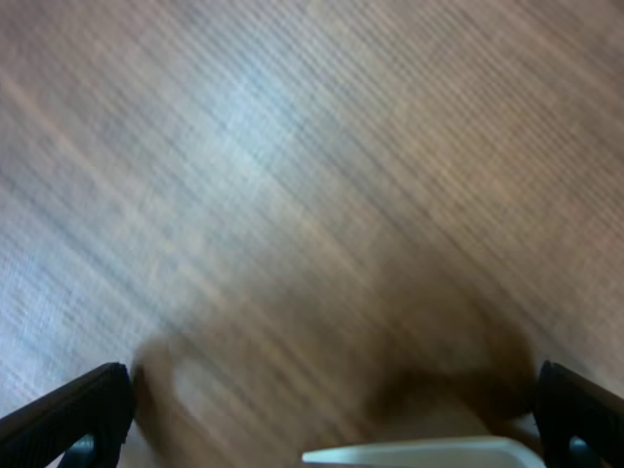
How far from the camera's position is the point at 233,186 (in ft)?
0.350

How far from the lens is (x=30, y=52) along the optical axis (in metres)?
0.111

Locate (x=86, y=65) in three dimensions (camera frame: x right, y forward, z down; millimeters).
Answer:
(-57, 110, -43)

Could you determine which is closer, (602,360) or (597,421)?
(597,421)

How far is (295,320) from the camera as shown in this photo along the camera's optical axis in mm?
105

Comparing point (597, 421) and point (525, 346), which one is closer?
point (597, 421)

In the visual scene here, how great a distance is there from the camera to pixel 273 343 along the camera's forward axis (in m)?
0.105

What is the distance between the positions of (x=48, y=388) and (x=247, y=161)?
0.075 metres

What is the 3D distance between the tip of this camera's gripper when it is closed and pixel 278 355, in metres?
0.016

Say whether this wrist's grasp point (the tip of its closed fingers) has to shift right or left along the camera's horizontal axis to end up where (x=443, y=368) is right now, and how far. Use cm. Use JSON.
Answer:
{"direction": "right", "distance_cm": 2.8}

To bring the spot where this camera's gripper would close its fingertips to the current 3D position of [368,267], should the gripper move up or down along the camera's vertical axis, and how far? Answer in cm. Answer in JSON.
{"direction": "up", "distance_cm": 2.6}

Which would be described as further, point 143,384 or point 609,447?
point 143,384

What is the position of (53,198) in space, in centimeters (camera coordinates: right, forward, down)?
(-6.5, 10.9, -0.9)

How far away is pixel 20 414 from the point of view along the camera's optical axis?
7.1 cm

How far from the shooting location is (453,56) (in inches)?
4.11

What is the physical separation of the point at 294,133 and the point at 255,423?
7.3 centimetres

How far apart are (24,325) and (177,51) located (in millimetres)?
79

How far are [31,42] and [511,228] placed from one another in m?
0.130

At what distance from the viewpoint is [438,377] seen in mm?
102

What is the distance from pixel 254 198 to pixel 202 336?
3.7 cm

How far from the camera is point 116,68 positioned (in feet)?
0.359

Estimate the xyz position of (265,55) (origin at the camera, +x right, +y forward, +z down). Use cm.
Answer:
(-1.2, 10.7, -4.5)

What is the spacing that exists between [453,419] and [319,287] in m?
0.046

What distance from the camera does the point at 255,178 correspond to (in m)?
0.106

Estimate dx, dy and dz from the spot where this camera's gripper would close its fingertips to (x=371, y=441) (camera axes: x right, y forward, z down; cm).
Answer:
(1.0, 0.8, 1.7)
